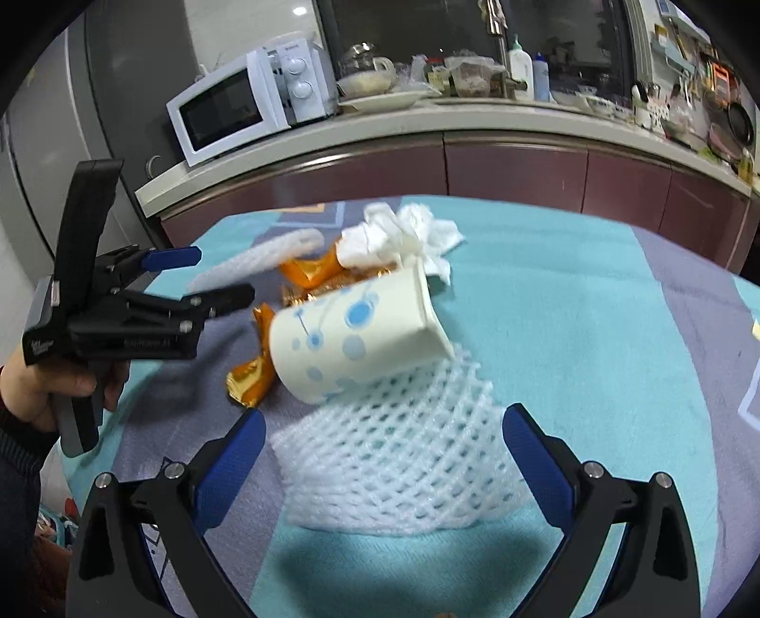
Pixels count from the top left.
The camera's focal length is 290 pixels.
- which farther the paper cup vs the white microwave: white microwave
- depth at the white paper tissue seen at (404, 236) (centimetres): 17.3
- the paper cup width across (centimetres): 4.2
